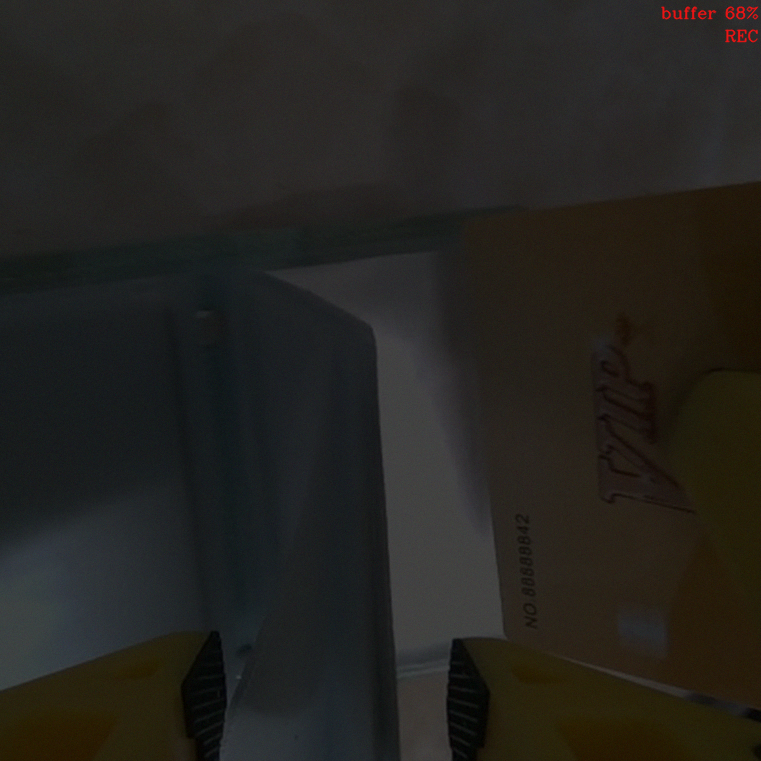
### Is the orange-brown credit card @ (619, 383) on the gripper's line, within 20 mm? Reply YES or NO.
NO

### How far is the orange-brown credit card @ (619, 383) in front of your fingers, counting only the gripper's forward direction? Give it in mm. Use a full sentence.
The orange-brown credit card @ (619, 383) lies ahead of the gripper tips, along the gripper axis, by 40 mm.

